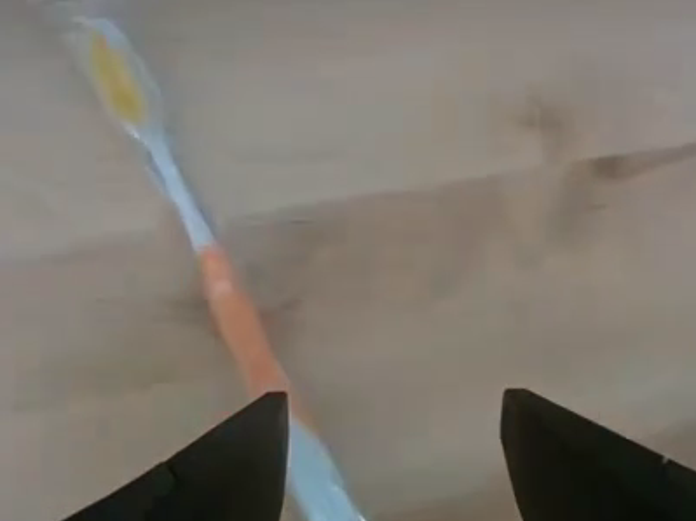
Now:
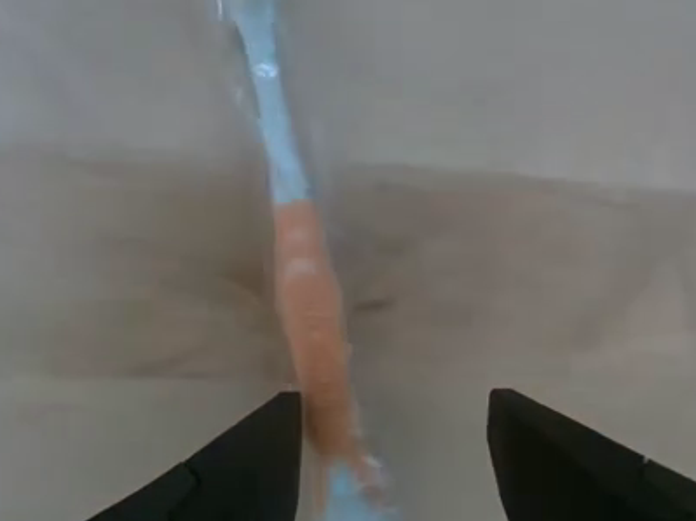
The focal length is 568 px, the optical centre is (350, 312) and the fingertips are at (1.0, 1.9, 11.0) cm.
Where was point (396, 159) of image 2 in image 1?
[272, 203]
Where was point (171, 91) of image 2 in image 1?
[113, 195]
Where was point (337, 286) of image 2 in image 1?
[248, 294]
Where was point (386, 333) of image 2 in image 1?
[304, 321]
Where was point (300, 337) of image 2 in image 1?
[233, 334]
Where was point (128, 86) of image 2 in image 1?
[85, 198]
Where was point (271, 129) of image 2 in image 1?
[181, 204]
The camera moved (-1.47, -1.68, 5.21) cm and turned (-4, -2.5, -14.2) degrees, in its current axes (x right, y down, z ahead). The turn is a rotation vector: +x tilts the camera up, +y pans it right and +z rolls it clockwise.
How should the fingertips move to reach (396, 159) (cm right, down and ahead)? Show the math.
Match in image 1: (272, 203)
Lens distortion: small
Corrected for the turn = (272, 203) rotated by (4, 2.5, 14.2) degrees = (330, 149)
Shift in x = 330 − 396 = -66 px
Pixels from centre = 330 − 350 = -20 px
Depth = (focal length × move right − pixels from centre × move ahead) ÷ shift = (568 × (-1.47) − (-20) × 5.21) ÷ (-66) = (-834.96 − (-104.2)) ÷ (-66) = -730.76 ÷ (-66) = 11.1 cm
Right of the camera = (x − centre x) × depth ÷ focal length = (396 − 350) × 11.1 ÷ 568 = 0.9 cm
Down from the camera = (y − centre y) × depth ÷ focal length = (159 − 312) × 11.1 ÷ 568 = -3.0 cm
From the fingertips = (right, down, depth) − fingertips = (0.9, -3.0, 11.1) − (1.0, 1.9, 11.0) = (-0.1, -4.9, 0.1) cm
If I closed now, would that point be between the fingertips? no
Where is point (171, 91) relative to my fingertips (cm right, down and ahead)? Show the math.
Match in image 1: (113, 195)
Lens distortion: small
Corrected for the turn = (113, 195) rotated by (4, 2.5, 14.2) degrees = (178, 103)
Shift in y = 103 − 91 = 12 px
Pixels from centre = 103 − 312 = -209 px
Depth = (focal length × move down − pixels from centre × move ahead) ÷ shift = (568 × (-1.68) − (-209) × 5.21) ÷ 12 = (-954.24 − (-1088.89)) ÷ 12 = 134.65 ÷ 12 = 11.2 cm
Right of the camera = (x − centre x) × depth ÷ focal length = (171 − 350) × 11.2 ÷ 568 = -3.5 cm
Down from the camera = (y − centre y) × depth ÷ focal length = (91 − 312) × 11.2 ÷ 568 = -4.4 cm
From the fingertips = (right, down, depth) − fingertips = (-3.5, -4.4, 11.2) − (1.0, 1.9, 11.0) = (-4.5, -6.3, 0.2) cm
If I closed now, would that point be between the fingertips? no
